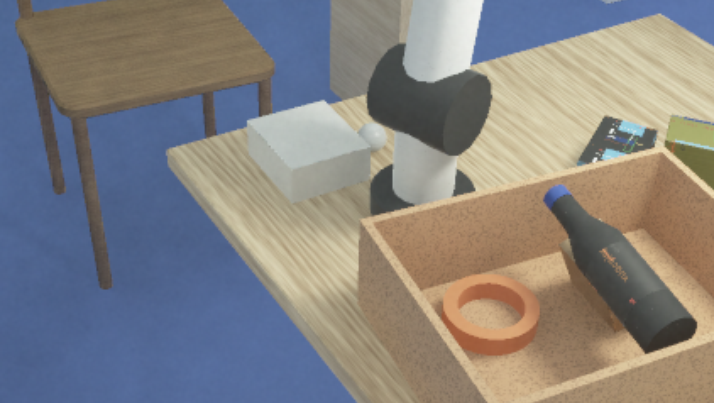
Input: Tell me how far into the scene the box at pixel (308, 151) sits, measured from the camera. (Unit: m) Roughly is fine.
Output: 1.4 meters
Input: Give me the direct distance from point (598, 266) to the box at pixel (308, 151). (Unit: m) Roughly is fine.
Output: 0.4 meters
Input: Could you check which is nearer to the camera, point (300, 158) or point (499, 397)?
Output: point (499, 397)
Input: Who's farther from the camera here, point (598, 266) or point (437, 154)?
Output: point (437, 154)
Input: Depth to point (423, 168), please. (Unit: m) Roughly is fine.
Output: 1.3 meters
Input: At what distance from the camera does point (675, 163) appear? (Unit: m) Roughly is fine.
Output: 1.2 meters
